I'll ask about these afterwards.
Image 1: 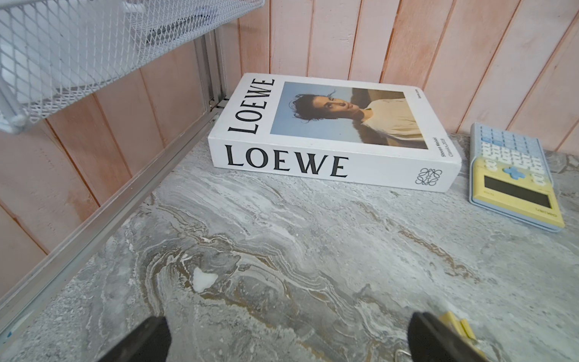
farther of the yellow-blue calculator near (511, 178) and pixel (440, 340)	the yellow-blue calculator near (511, 178)
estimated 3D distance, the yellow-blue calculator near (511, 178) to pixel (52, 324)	43.5 centimetres
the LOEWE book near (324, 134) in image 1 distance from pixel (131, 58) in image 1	18.5 centimetres
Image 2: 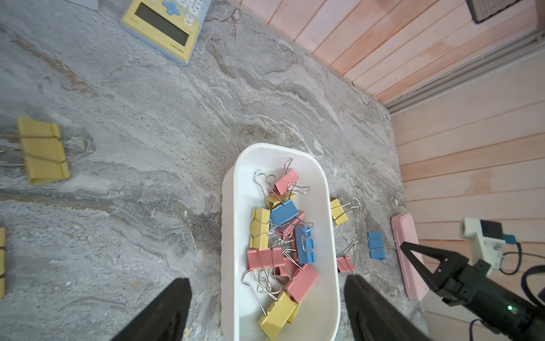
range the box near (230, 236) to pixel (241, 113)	18.3 centimetres
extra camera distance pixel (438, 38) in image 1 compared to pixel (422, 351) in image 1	26.1 centimetres
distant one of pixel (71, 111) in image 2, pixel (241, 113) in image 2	pixel (241, 113) in image 2
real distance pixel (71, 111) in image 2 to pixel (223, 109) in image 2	16.5 centimetres
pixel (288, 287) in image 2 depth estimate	26.3 centimetres
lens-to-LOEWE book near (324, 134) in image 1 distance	28.3 centimetres
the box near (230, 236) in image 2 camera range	20.7 centimetres
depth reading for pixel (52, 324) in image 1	17.9 centimetres
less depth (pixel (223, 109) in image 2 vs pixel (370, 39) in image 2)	pixel (223, 109) in image 2
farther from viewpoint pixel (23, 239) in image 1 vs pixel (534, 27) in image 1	pixel (534, 27) in image 1
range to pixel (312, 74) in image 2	44.3 centimetres
